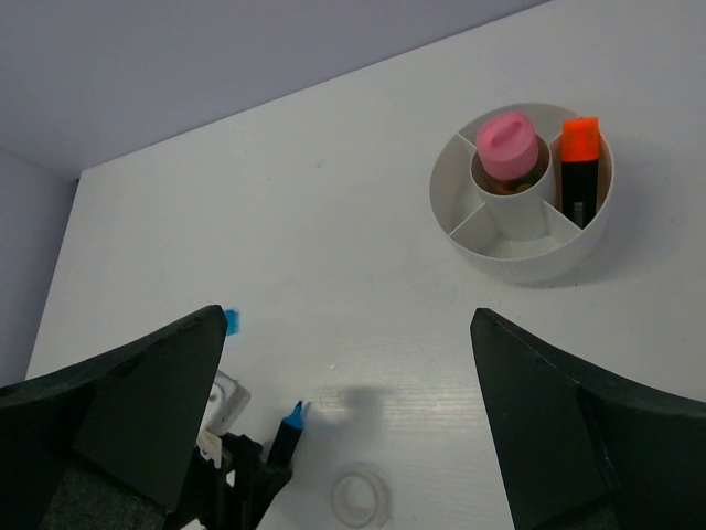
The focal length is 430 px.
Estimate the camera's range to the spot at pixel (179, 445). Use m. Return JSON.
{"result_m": 0.12}
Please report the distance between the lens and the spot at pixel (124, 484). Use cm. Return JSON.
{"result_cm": 9}
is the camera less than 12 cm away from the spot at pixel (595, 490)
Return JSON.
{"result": true}
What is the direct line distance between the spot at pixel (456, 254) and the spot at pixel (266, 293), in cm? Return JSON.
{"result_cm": 25}
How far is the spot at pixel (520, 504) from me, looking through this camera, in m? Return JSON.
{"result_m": 0.10}
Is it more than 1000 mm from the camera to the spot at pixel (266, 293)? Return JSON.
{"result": false}
